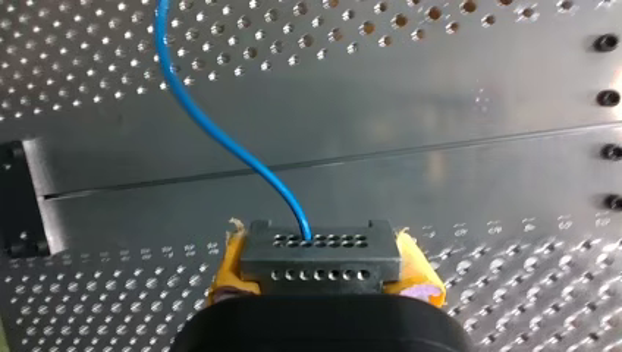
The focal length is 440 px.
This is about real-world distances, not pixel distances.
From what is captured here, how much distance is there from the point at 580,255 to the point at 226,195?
23.4 centimetres

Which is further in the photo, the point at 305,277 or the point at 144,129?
the point at 144,129

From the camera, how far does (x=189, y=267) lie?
344 mm

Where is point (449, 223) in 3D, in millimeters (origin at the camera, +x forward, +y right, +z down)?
(284, 88, 23)

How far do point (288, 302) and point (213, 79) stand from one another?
257mm

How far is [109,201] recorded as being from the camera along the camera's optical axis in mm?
353

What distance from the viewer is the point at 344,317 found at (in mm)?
78

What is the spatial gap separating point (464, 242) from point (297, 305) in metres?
0.227

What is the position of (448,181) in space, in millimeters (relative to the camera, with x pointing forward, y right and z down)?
(279, 85, -5)

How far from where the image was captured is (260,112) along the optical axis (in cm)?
30.4

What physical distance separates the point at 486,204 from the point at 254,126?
0.161 metres

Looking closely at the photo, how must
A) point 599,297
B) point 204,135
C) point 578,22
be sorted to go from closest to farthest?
point 578,22, point 599,297, point 204,135

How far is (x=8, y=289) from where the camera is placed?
40.1 cm

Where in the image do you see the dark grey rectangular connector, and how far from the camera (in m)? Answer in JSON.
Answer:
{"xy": [320, 257], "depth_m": 0.109}

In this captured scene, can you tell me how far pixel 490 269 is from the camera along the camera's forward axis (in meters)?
0.283

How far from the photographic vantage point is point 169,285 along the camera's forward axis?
0.353 meters

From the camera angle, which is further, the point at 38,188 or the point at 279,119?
the point at 38,188

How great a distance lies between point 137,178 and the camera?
342 mm
